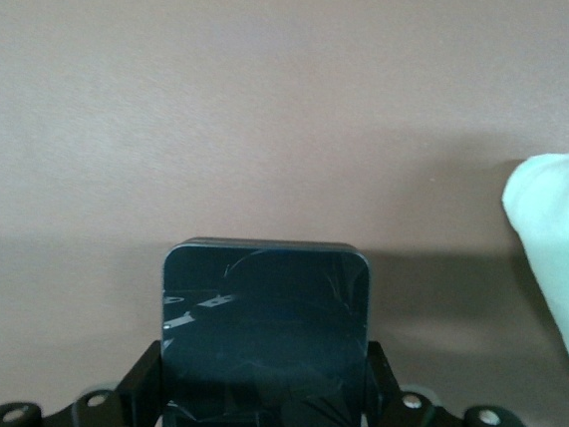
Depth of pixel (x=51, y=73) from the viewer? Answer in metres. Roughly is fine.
0.17 metres
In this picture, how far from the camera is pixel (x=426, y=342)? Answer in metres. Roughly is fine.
0.17 metres
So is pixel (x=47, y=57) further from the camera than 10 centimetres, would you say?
yes
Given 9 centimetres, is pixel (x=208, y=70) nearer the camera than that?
no
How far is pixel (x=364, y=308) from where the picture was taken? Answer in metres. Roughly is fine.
0.14 metres
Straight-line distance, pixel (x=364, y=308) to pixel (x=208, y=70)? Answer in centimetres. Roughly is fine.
12 centimetres
